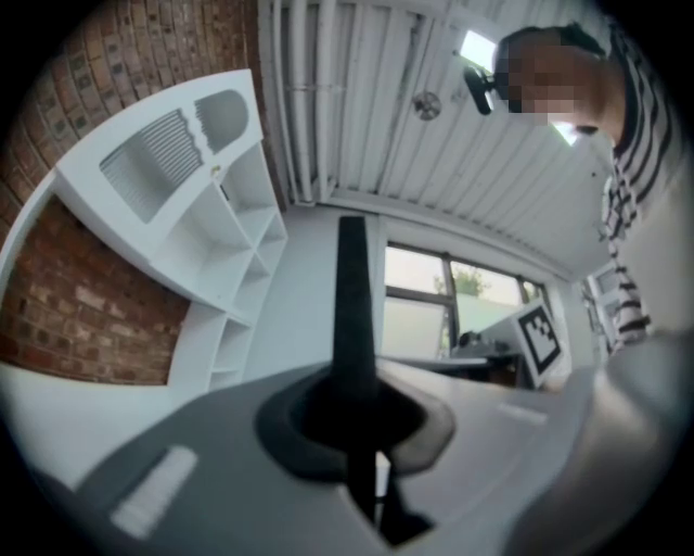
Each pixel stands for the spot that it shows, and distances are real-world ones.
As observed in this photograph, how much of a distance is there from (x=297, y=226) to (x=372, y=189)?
0.971 meters

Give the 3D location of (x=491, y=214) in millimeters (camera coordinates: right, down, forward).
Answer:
(1882, -845, 1673)

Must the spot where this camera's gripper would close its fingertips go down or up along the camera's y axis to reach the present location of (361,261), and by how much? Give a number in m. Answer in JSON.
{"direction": "up", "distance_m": 0.063}

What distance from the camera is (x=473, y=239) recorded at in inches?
72.35

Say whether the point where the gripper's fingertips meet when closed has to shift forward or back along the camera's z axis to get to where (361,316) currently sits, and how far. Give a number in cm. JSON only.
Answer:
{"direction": "back", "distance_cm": 3.7}

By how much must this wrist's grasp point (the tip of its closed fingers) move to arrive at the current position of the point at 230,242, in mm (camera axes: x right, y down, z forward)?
(-579, -226, 572)

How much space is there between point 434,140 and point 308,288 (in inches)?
70.11

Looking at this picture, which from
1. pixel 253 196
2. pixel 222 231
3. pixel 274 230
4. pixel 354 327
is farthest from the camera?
pixel 274 230

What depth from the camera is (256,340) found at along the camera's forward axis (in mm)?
1068

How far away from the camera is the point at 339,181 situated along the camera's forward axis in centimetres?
171.5

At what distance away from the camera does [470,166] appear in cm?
126.2

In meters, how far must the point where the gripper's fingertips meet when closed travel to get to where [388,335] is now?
1.661

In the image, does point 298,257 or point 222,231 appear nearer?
point 222,231

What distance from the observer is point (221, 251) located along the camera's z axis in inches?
27.10

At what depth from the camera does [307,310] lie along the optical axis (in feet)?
4.035

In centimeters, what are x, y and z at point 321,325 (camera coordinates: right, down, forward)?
(-20.5, 35.1, 119.3)

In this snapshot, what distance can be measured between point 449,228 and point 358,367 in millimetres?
2209

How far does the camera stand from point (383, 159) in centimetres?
143.4

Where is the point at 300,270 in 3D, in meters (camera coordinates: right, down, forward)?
(-0.412, -0.065, 1.375)

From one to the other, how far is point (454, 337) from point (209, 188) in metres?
2.175

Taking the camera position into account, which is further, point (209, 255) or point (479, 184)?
point (479, 184)

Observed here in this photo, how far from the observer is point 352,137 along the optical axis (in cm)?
127.1

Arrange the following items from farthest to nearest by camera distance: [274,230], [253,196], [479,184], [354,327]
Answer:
1. [479,184]
2. [274,230]
3. [253,196]
4. [354,327]

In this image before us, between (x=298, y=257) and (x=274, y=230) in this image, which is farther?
(x=298, y=257)

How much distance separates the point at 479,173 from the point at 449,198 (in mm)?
450

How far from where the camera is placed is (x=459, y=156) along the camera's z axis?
3.997ft

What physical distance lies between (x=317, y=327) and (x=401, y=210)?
1501mm
